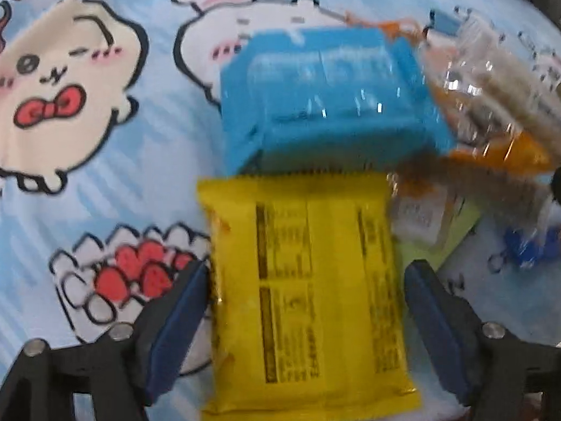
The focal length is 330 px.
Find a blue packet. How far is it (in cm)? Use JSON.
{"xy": [331, 99], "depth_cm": 12.6}
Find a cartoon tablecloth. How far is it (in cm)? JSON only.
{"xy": [56, 147], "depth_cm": 13.3}
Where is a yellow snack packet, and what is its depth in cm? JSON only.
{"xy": [309, 298], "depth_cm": 10.8}
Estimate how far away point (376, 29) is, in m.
0.15
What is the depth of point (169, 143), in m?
0.15
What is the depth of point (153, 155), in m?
0.15
